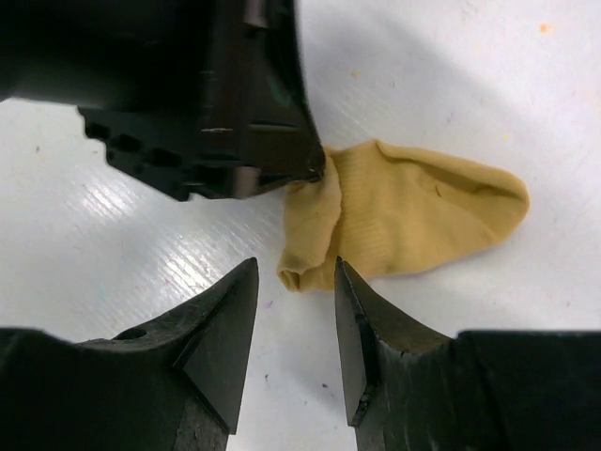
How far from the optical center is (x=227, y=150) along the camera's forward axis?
0.10 meters

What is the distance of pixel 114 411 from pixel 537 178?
216 millimetres

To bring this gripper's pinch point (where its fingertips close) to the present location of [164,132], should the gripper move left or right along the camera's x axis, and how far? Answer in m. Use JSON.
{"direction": "left", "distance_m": 0.034}

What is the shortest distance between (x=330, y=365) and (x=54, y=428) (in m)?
0.17

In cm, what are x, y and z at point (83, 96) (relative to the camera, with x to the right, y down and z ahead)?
(-5.5, -3.1, 8.9)

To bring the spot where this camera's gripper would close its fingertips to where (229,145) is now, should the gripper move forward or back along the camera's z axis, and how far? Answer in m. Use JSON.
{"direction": "back", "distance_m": 0.054}

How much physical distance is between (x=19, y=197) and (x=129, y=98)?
6.44 inches

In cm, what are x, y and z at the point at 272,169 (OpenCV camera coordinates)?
(-1.4, -2.1, 14.3)

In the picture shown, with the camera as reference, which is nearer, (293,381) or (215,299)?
(215,299)

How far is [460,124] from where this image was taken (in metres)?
0.20

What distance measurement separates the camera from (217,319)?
0.09m

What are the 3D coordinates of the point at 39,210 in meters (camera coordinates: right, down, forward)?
(-0.152, -0.007, 0.207)

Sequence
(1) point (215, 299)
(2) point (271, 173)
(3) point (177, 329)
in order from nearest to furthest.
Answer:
(3) point (177, 329), (1) point (215, 299), (2) point (271, 173)

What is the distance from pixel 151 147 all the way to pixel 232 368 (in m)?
0.07

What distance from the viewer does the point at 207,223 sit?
203mm

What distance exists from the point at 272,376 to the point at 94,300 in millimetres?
106

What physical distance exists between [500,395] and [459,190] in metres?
0.16

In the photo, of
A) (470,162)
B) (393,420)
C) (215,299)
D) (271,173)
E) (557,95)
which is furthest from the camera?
(557,95)

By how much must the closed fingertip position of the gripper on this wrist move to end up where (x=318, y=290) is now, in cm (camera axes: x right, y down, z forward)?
(1.1, 1.7, 4.8)

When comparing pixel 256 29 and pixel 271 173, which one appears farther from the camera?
pixel 271 173

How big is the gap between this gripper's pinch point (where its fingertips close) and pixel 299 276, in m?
0.03

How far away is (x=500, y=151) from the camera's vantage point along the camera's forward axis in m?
0.20

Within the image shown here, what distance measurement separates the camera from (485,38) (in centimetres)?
20.5

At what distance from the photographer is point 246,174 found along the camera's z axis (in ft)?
0.32

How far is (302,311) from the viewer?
19.6 cm

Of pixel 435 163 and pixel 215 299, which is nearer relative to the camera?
pixel 215 299

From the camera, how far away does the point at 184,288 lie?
200mm
